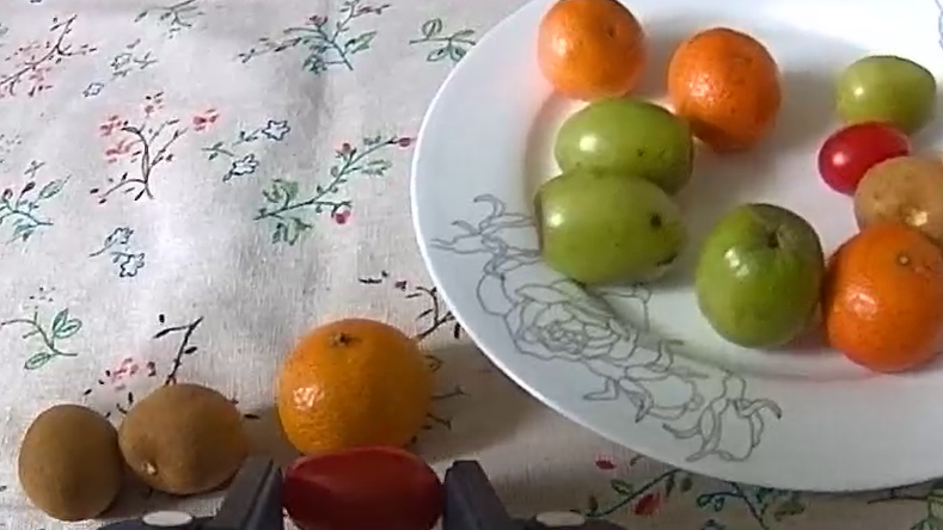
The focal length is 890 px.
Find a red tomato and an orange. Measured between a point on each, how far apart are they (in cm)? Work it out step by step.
Red tomato: at (359, 500), depth ≈ 13.2 cm
Orange: at (353, 387), depth ≈ 18.9 cm
Difference in the image plane ≈ 1.0 cm
Depth difference = 18.9 − 13.2 = 5.7 cm
Straight-line distance = √(difference in the image plane² + depth difference²) = √(1.0² + 5.7²) = 5.8 cm
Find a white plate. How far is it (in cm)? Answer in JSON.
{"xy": [624, 361], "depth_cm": 19.0}
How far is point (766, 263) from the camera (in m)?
0.171
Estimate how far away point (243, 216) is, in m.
0.267
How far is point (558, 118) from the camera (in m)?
0.254
